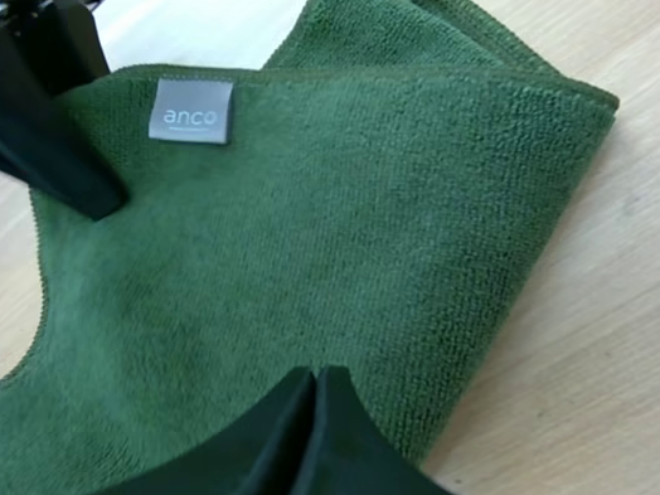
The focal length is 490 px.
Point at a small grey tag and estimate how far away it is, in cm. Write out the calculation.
Position in the image: (192, 108)
Edges: (187, 142), (193, 80)
Size in the image = sqrt((193 - 187)^2 + (142 - 80)^2) = 62 px
True size: about 2.5 cm
Depth = focal length * true size / size in the image = 490 * 2.5 / 62 = 19.8 cm
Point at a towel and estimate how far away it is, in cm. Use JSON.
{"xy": [368, 219], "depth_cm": 15.5}
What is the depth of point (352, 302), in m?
0.152
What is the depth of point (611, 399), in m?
0.153
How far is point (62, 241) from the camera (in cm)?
20.9
